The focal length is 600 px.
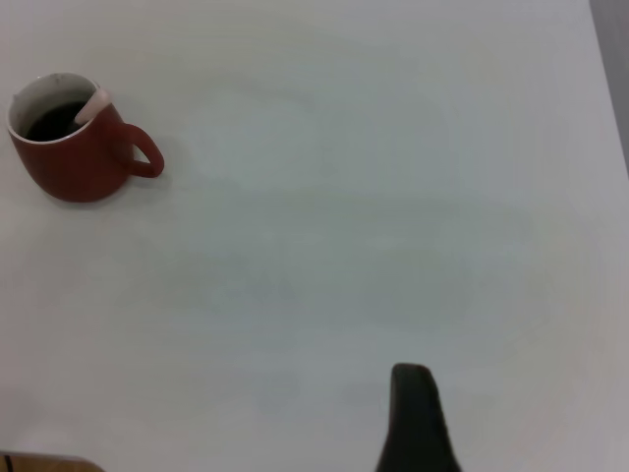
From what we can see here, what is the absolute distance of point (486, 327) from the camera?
512mm

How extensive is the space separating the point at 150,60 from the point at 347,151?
246mm

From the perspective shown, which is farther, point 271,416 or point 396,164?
point 396,164

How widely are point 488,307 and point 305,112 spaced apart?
27.2cm

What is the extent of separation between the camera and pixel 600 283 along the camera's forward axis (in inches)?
20.97

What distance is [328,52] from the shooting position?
671 mm

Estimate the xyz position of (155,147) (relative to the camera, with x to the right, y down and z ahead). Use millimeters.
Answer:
(-140, -85, 549)

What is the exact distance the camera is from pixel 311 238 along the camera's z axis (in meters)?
0.554

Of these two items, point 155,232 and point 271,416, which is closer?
point 271,416

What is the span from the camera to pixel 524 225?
0.561 meters

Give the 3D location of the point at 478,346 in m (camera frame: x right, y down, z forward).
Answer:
(0.141, 0.088, 0.503)

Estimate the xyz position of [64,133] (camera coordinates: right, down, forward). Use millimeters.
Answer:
(-227, -100, 559)

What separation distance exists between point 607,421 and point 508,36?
0.428m

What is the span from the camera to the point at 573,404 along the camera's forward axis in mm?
481

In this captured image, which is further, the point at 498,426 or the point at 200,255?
the point at 200,255

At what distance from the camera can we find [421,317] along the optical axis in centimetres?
51.6

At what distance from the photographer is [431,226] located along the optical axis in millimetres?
560

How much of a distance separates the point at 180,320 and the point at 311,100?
0.273m

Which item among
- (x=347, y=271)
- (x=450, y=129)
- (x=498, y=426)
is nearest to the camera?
(x=498, y=426)

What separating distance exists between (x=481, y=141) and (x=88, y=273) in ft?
1.312

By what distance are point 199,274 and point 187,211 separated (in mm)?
68

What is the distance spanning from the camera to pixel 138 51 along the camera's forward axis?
2.196 ft

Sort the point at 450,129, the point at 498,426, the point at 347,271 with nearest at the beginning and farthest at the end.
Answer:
the point at 498,426, the point at 347,271, the point at 450,129
